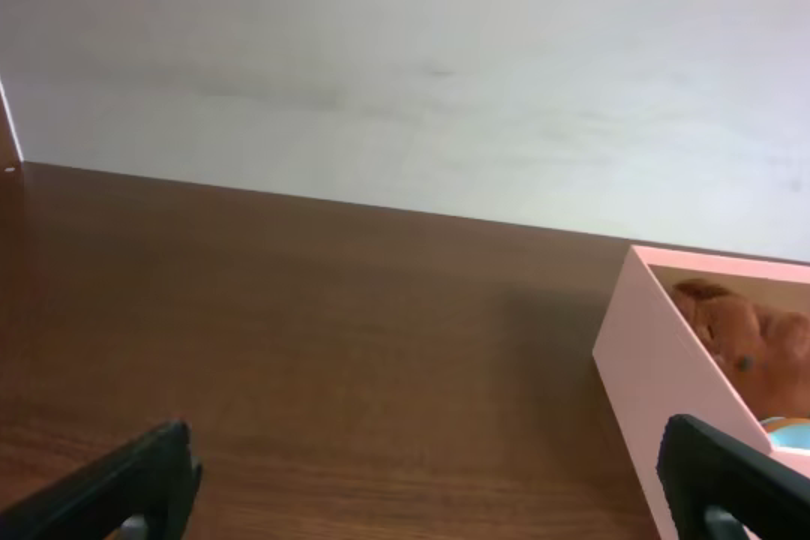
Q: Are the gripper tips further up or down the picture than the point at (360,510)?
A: In the picture, the gripper tips appear further up.
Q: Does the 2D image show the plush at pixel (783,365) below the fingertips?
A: No.
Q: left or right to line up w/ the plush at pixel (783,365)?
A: The plush at pixel (783,365)? right.
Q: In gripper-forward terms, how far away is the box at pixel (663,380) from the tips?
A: 16.3 centimetres more.
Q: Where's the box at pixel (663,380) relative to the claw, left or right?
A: Right, I think.
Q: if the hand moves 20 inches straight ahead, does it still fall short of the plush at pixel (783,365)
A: no
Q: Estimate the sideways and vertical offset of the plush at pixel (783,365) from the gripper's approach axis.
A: The gripper should go 21.6 centimetres right and 11.2 centimetres down.
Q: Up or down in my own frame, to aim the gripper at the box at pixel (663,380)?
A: For pointing at the box at pixel (663,380), the required vertical shift in the gripper's frame is down.
